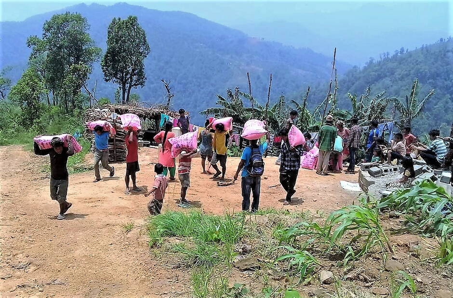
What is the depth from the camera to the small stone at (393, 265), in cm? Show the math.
Edge pixels: (384, 264), (404, 267)
Real size across the line of sight ≈ 18.9 cm
Size in pixels = sqrt((404 - 384)^2 + (267 - 264)^2) = 20 px
Focal length ≈ 370 px
Depth = focal length * real size / size in pixels = 370 * 18.9 / 20 = 349.6 cm
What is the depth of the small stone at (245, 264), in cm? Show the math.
Edge pixels: (234, 266), (259, 261)
Real size across the line of sight ≈ 27.1 cm
Size in pixels = sqrt((259 - 234)^2 + (266 - 261)^2) = 25 px
Depth = focal length * real size / size in pixels = 370 * 27.1 / 25 = 401.1 cm
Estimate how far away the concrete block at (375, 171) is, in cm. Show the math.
Edge pixels: (368, 172), (382, 172)
Real size across the line of sight ≈ 32.2 cm
Size in pixels = 382 - 368 = 14 px
Depth = focal length * real size / size in pixels = 370 * 32.2 / 14 = 851.0 cm
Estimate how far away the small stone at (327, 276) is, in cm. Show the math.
Edge pixels: (319, 277), (334, 277)
Real size across the line of sight ≈ 13.6 cm
Size in pixels = 334 - 319 = 15 px
Depth = focal length * real size / size in pixels = 370 * 13.6 / 15 = 335.5 cm
